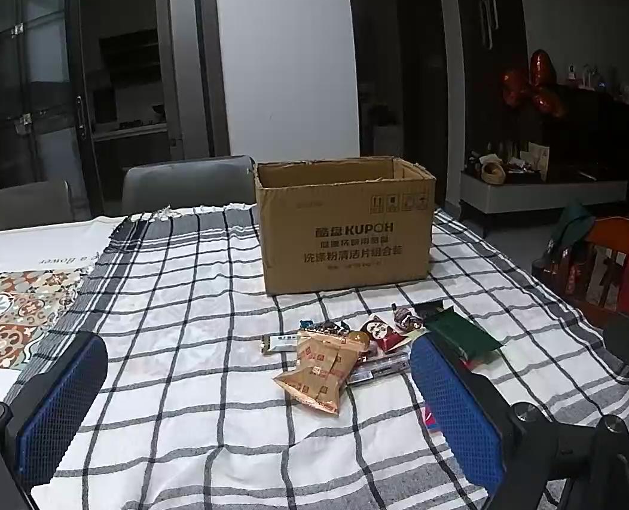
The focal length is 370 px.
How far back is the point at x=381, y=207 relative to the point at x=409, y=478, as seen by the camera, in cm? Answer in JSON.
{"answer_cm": 21.4}
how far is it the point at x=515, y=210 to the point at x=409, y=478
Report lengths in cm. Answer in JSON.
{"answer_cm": 259.2}
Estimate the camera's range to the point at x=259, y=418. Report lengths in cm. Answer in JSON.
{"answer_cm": 30.3}
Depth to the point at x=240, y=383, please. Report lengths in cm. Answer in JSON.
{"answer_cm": 34.5}
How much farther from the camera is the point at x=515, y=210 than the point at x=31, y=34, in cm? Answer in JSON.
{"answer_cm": 120.9}
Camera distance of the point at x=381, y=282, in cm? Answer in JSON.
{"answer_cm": 50.9}
